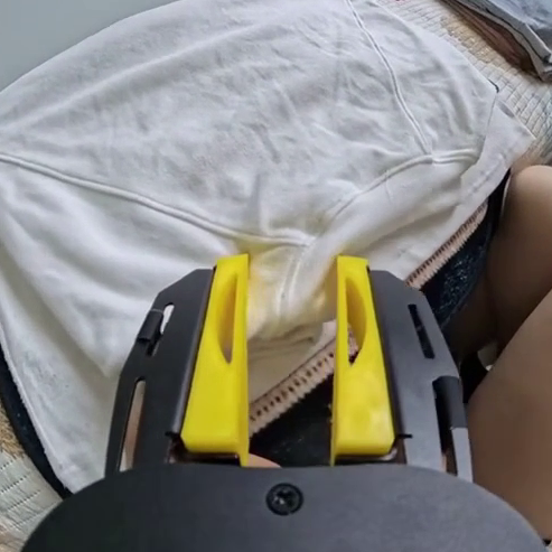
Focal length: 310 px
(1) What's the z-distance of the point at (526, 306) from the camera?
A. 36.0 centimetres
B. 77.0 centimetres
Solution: A. 36.0 centimetres
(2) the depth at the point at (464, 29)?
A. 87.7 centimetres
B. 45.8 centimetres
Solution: B. 45.8 centimetres
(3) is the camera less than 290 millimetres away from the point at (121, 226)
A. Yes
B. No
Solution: A. Yes
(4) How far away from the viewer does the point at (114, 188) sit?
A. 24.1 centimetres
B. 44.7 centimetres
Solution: A. 24.1 centimetres
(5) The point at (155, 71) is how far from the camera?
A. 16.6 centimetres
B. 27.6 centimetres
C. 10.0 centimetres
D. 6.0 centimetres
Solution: B. 27.6 centimetres
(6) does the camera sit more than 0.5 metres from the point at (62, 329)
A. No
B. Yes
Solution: A. No
